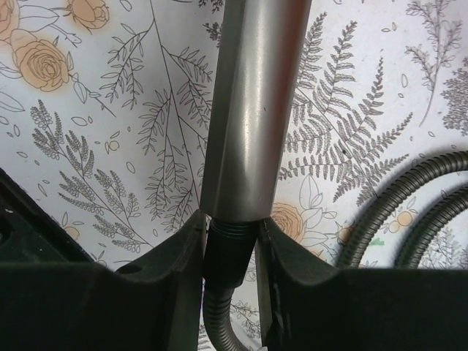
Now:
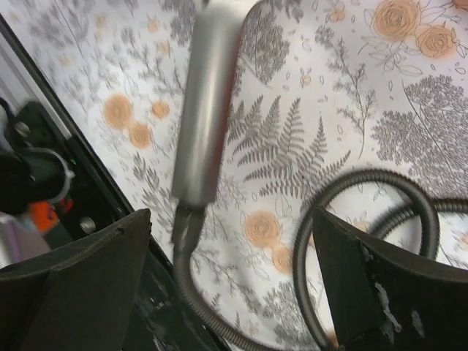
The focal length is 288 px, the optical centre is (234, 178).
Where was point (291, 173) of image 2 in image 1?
[328, 146]
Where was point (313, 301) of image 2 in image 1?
hidden
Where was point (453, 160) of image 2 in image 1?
out of view
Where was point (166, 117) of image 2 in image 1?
[102, 29]
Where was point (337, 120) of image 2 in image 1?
[403, 65]
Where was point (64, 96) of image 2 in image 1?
out of view
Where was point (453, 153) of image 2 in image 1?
out of view
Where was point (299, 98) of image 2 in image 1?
[355, 21]
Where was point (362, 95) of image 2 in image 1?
[443, 28]
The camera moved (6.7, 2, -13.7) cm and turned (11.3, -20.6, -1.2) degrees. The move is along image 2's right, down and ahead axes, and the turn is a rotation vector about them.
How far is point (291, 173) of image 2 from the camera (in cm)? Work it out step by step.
Match in image 1: (328, 146)
Lens distortion: small
Without the rotation = (328, 146) rotated by (-11.3, 20.6, 1.2) degrees = (465, 207)
Parallax in x = 465 − 291 = 174 px
Pixels from centre = 465 − 234 = 231 px
Depth = (focal length × move right − pixels from centre × move ahead) / parallax = (288 × 6.7 − 231 × (-13.7)) / 174 = (1929.6 − (-3164.7)) / 174 = 5094.3 / 174 = 29.3 cm
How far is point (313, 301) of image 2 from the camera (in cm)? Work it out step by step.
Match in image 1: hidden, so can't triangulate
Estimated depth ≈ 30.1 cm
